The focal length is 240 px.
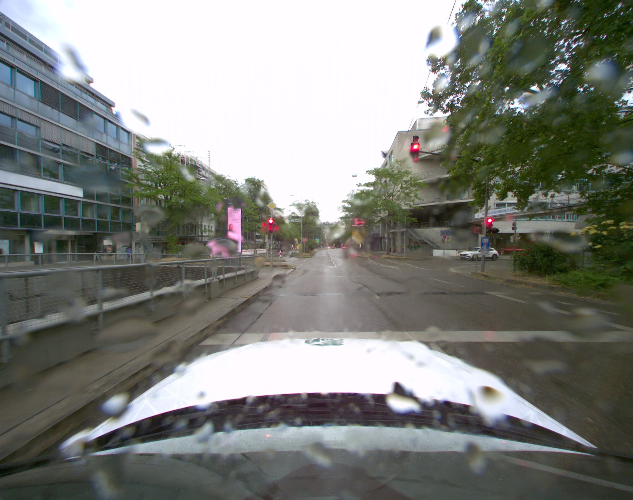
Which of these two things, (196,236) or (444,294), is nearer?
(444,294)

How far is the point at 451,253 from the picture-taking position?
3683 cm

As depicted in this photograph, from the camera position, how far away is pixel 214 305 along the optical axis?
5.98 metres

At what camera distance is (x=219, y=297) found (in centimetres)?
684

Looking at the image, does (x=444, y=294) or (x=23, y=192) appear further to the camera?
(x=23, y=192)

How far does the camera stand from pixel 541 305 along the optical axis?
244 inches

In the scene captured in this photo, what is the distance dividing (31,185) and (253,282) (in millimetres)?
23224

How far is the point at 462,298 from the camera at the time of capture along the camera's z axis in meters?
7.10

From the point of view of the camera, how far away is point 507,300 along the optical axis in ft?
22.2

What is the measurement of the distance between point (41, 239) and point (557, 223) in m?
59.3

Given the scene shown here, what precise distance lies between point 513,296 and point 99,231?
3439 cm

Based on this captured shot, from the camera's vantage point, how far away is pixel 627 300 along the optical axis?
20.8 feet

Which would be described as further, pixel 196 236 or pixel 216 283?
pixel 196 236

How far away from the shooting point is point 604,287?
281 inches

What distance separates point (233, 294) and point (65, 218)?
25529 millimetres

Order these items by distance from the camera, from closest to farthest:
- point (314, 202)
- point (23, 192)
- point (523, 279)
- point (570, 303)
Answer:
point (570, 303) → point (523, 279) → point (23, 192) → point (314, 202)

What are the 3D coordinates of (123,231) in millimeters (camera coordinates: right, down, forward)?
(-23403, -2062, 28119)

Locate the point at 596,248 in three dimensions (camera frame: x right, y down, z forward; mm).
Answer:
(8920, -4, 7657)

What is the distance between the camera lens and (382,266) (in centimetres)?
1968

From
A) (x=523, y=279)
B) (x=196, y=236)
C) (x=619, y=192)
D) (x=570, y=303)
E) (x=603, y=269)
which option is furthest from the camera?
(x=196, y=236)

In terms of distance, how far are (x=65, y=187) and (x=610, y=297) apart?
35.3 m

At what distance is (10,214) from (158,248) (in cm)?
2191

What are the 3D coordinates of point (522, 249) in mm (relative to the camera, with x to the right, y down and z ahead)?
(9831, 49, 11580)
